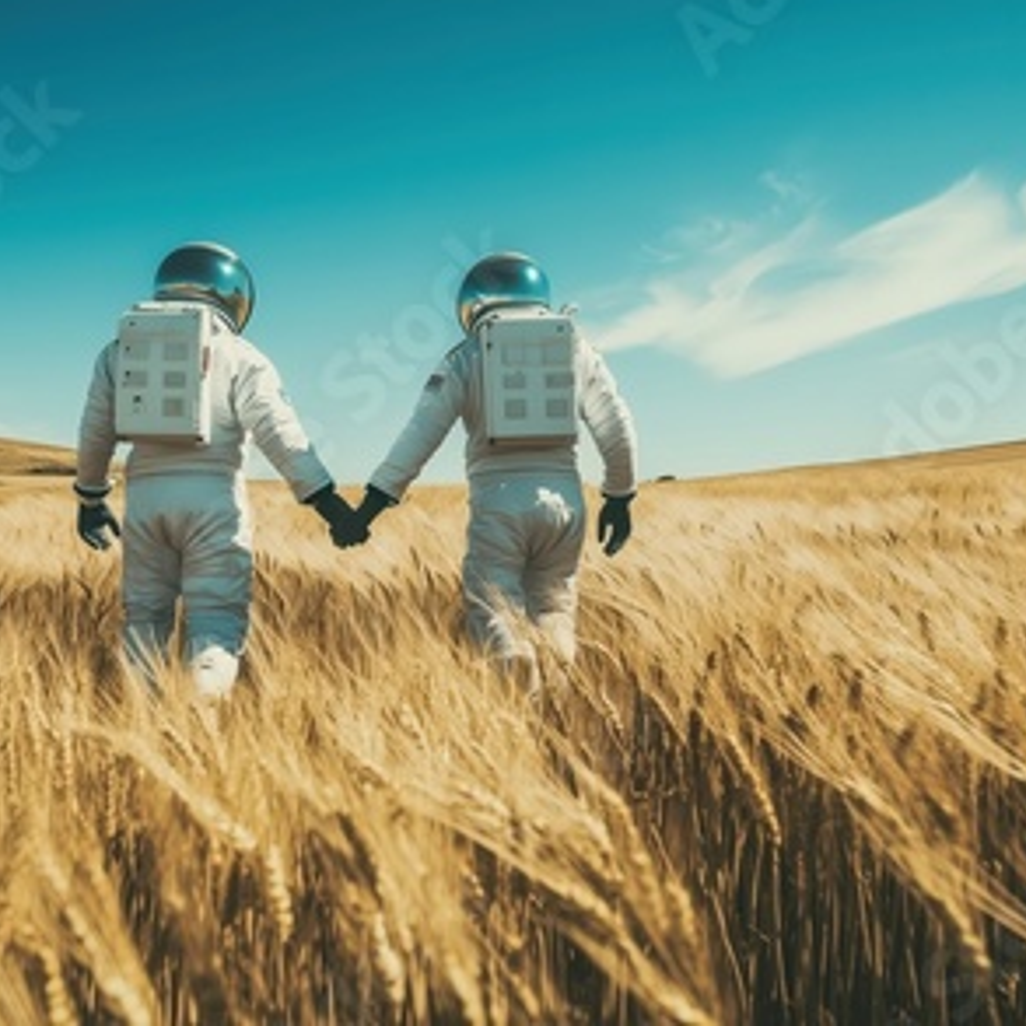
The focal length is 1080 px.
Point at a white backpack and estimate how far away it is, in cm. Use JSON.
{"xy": [162, 372], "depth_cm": 400.7}
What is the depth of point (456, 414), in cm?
452.9
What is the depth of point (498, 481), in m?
4.341
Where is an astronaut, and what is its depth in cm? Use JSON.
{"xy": [190, 470], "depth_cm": 406.9}
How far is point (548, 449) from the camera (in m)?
4.398
